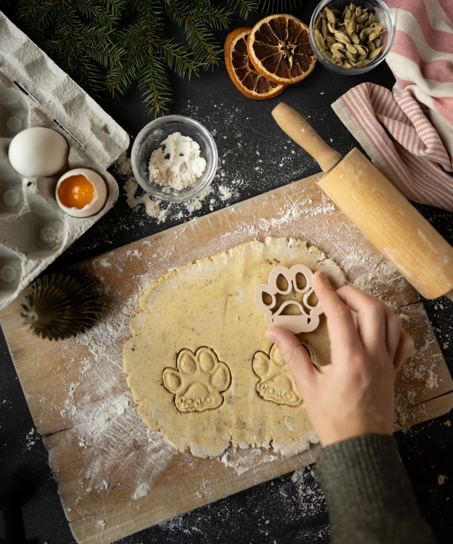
the rolled-out dough at (221, 354) distance to camera: 0.501 meters
measured distance the glass bowl of flour at (174, 158) to the dried orange slice at (247, 68): 0.115 meters
camera depth of the glass bowl of flour at (174, 158): 0.512 meters
